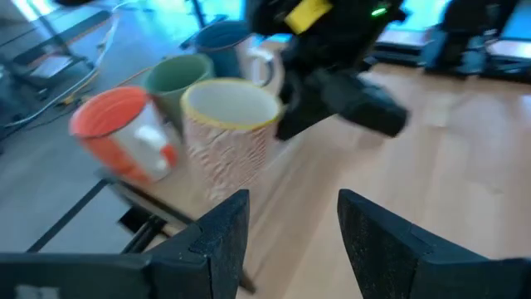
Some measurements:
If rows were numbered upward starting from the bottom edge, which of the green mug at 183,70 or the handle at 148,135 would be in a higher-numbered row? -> the green mug
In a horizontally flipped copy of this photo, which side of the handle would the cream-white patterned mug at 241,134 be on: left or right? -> left
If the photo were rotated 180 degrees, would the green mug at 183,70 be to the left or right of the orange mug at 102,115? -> left
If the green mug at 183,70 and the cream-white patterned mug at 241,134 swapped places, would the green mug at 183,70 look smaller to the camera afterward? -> no
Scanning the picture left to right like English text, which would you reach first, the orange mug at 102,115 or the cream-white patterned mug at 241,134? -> the orange mug
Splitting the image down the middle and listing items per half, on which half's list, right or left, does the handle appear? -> left
